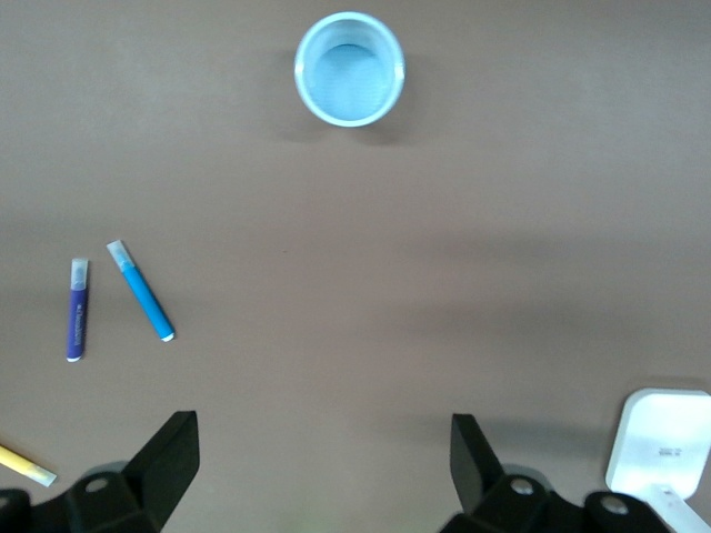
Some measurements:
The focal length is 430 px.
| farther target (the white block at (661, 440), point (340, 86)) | the white block at (661, 440) |
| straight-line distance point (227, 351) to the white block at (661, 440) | 57.4 cm |
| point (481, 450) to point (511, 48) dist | 44.6 cm |
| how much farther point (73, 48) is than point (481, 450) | 32.0 cm |
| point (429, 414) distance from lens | 56.3 cm |
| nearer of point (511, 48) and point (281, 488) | point (511, 48) |
